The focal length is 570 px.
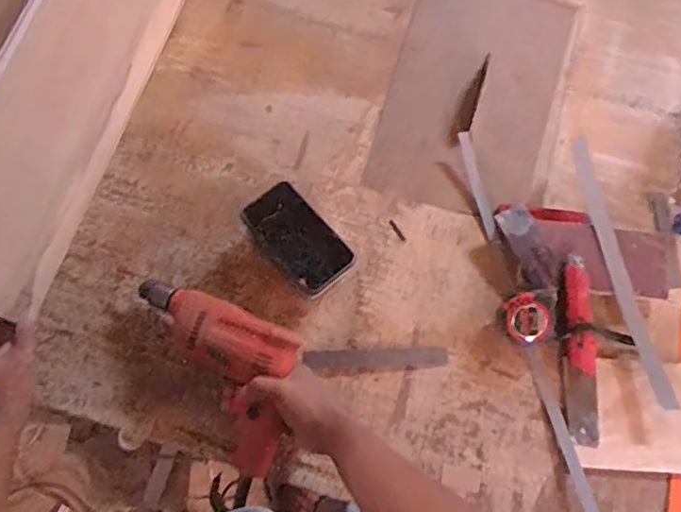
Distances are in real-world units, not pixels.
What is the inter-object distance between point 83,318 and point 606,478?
67.5cm

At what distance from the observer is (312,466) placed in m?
0.675

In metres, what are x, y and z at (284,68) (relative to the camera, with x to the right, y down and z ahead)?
(-0.084, -0.280, 0.853)

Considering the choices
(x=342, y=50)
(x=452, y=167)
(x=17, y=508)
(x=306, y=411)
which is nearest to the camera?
(x=306, y=411)

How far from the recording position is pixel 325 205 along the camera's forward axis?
2.550 ft

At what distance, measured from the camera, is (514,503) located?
0.664 m

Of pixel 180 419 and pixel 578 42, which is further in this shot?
pixel 578 42

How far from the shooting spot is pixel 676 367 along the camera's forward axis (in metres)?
0.716

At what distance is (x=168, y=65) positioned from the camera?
0.859m

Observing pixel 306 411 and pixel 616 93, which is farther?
pixel 616 93

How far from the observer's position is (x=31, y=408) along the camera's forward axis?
672 mm

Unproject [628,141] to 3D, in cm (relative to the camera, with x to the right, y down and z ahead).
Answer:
(42.0, -16.7, 83.8)

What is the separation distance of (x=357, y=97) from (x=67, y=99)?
39.2 cm

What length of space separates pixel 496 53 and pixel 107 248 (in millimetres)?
637

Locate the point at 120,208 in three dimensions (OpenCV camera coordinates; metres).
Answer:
(-0.301, -0.065, 0.769)

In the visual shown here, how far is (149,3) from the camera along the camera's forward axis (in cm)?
77.7

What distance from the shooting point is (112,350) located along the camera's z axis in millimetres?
706

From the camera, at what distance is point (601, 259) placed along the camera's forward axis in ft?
2.411

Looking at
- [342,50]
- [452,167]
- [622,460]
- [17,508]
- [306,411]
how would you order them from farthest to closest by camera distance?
1. [17,508]
2. [342,50]
3. [452,167]
4. [622,460]
5. [306,411]

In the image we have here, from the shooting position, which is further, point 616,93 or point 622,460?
point 616,93

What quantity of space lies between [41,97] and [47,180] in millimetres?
101

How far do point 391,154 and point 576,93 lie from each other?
29.9 cm

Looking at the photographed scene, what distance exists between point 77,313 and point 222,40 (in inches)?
17.96
